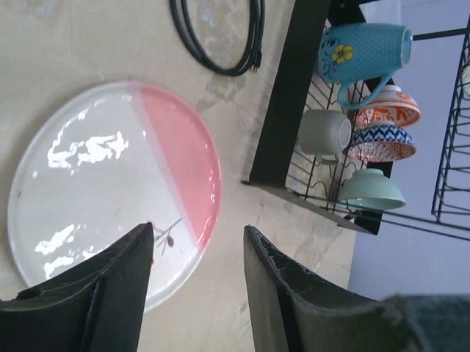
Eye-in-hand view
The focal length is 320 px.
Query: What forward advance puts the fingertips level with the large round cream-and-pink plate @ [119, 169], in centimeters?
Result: 10.8
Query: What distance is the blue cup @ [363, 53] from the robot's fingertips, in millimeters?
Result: 390
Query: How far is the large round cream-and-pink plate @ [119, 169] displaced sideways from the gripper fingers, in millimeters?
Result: 74 to the left
